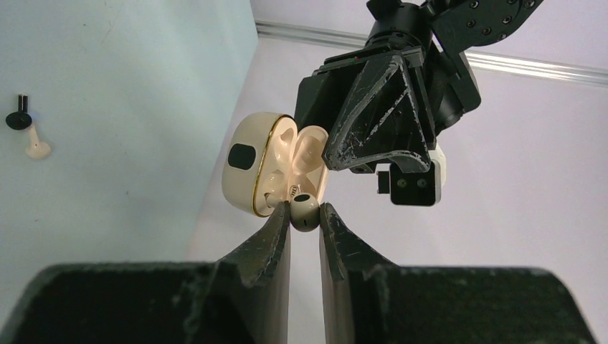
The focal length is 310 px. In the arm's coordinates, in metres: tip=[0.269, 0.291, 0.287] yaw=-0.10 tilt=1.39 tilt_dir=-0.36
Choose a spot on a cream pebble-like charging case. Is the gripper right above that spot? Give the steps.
Cream pebble-like charging case: at (275, 168)
Spot straight below the gripper: (247, 198)
Offset right in the image ≈ 0.015 m
Offset up in the image ≈ 0.007 m
Image right, in the arm's axes = (cos(yaw), sin(yaw)) = (cos(-0.10), sin(-0.10)) = (0.995, -0.100)
Image up, in the arm's axes = (-sin(yaw), cos(yaw)) = (0.100, 0.995)
Move = offset right * image right + offset up * image up = 0.015 * (0.995, -0.100) + 0.007 * (0.100, 0.995) = (0.016, 0.005) m
Goal = tip + move = (0.269, 0.291) + (0.016, 0.005) = (0.285, 0.296) m
Length of the move = sqrt(0.016^2 + 0.005^2) = 0.017 m
Lined up (within 0.02 m)? 0.017 < 0.02, so yes
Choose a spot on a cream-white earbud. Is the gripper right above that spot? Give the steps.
Cream-white earbud: at (305, 209)
Spot straight below the gripper: (247, 198)
Offset right in the image ≈ -0.004 m
Offset up in the image ≈ 0.012 m (measured in the arm's xy plane; from this camera angle, the point appears below the landing spot)
Image right, in the arm's axes = (cos(yaw), sin(yaw)) = (cos(-0.10), sin(-0.10)) = (0.995, -0.100)
Image up, in the arm's axes = (-sin(yaw), cos(yaw)) = (0.100, 0.995)
Move = offset right * image right + offset up * image up = -0.004 * (0.995, -0.100) + 0.012 * (0.100, 0.995) = (-0.003, 0.012) m
Goal = tip + move = (0.269, 0.291) + (-0.003, 0.012) = (0.266, 0.303) m
Length of the move = sqrt((-0.003)^2 + 0.012^2) = 0.012 m
Lined up (within 0.02 m)? 0.012 < 0.02, so yes
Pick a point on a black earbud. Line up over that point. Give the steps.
Black earbud: at (18, 120)
Spot straight below the gripper: (247, 198)
Offset right in the image ≈ 0.055 m (measured in the arm's xy plane; from this camera angle, the point appears left of the landing spot)
Offset up in the image ≈ -0.074 m (measured in the arm's xy plane; from this camera angle, the point appears above the landing spot)
Image right, in the arm's axes = (cos(yaw), sin(yaw)) = (cos(-0.10), sin(-0.10)) = (0.995, -0.100)
Image up, in the arm's axes = (-sin(yaw), cos(yaw)) = (0.100, 0.995)
Move = offset right * image right + offset up * image up = 0.055 * (0.995, -0.100) + (-0.074) * (0.100, 0.995) = (0.047, -0.079) m
Goal = tip + move = (0.269, 0.291) + (0.047, -0.079) = (0.316, 0.212) m
Length of the move = sqrt(0.047^2 + (-0.079)^2) = 0.092 m
Lined up to begin with (within 0.02 m)? 0.092 >= 0.02, so no
